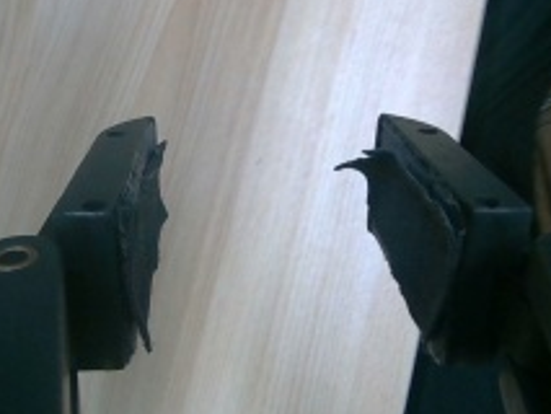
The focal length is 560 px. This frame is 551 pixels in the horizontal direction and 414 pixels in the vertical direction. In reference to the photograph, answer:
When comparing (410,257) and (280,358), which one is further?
(280,358)

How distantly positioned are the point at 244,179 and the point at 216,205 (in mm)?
15

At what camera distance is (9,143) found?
211 millimetres

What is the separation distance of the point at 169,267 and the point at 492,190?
6.02 inches

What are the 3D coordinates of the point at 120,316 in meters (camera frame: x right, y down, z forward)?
(-0.023, 0.016, 0.082)

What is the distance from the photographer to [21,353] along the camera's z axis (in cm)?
5.8

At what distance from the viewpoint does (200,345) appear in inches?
8.54

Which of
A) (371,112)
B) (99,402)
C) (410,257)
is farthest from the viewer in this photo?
(371,112)

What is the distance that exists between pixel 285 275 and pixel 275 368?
3.6 cm

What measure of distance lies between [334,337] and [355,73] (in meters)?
0.106

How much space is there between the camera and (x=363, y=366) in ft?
0.738

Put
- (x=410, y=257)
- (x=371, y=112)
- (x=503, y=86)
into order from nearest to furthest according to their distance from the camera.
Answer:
(x=410, y=257) < (x=371, y=112) < (x=503, y=86)

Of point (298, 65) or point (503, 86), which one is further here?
point (503, 86)

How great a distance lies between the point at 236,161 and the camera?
223 mm

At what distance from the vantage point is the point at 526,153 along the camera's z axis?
0.326 m

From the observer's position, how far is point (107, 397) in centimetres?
21.1

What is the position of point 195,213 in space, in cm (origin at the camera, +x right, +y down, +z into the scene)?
(-3.2, 0.2, 21.9)

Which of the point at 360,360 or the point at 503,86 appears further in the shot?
the point at 503,86

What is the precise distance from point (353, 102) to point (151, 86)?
8.2 cm

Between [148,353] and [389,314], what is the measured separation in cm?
9.4

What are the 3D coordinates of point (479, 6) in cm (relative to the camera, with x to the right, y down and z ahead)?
(8.7, -8.6, 24.3)

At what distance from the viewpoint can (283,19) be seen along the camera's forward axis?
0.230m

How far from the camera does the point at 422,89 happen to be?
0.236m
